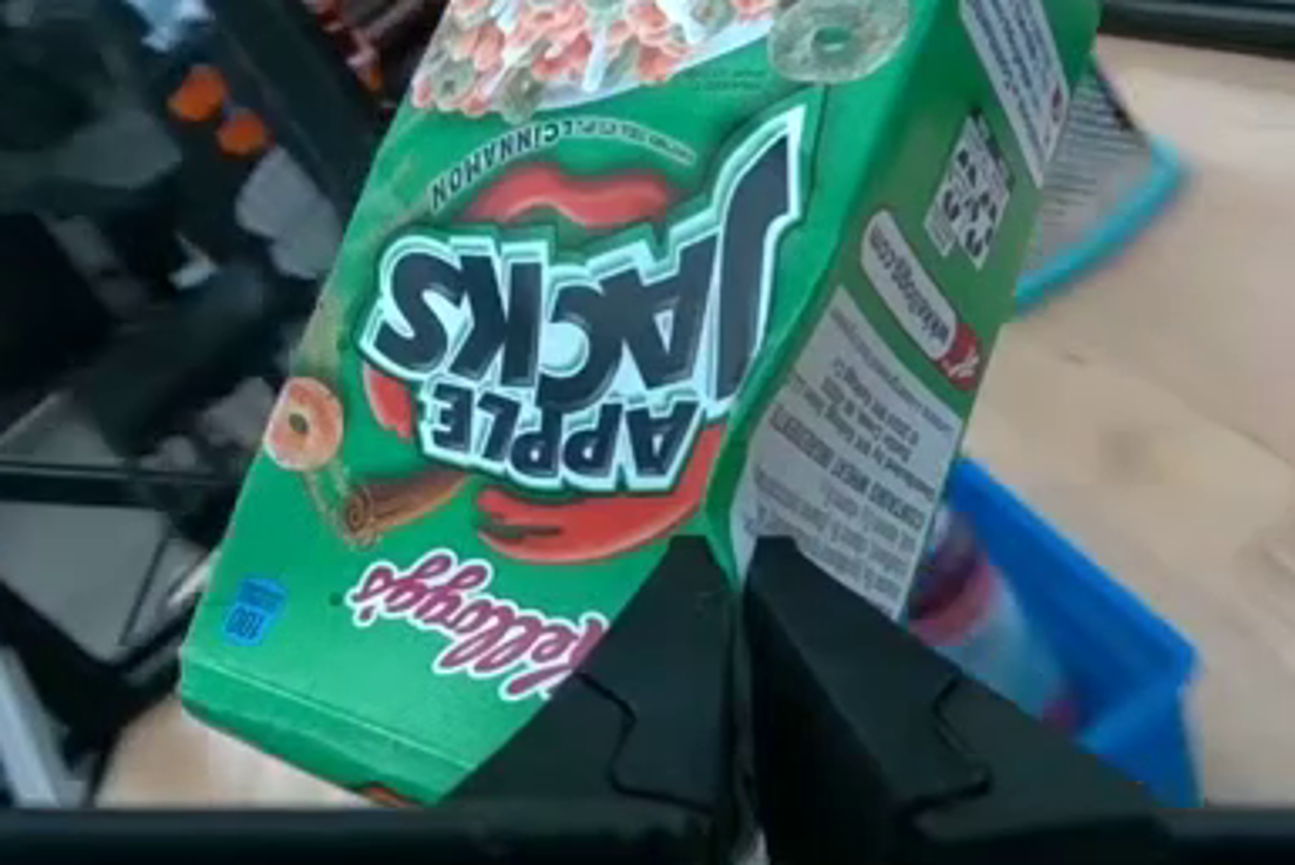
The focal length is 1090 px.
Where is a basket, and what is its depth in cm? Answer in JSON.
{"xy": [1125, 654], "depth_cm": 24.9}
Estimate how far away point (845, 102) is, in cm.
11.4
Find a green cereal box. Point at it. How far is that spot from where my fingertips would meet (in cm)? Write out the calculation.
Where the fingertips would meet: pixel (723, 579), depth ≈ 10.9 cm
Green cereal box: pixel (660, 318), depth ≈ 11.3 cm
Ahead = object depth - fingertip depth = 11.3 - 10.9 = 0.4 cm
Right of the fingertips ≈ -0.6 cm
Down from the fingertips ≈ -2.7 cm
Total distance = √(ahead² + right² + down²) = √(0.4² + (-0.6)² + (-2.7)²) = 2.8 cm
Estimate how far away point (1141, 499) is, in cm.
33.8
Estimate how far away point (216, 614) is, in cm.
12.5
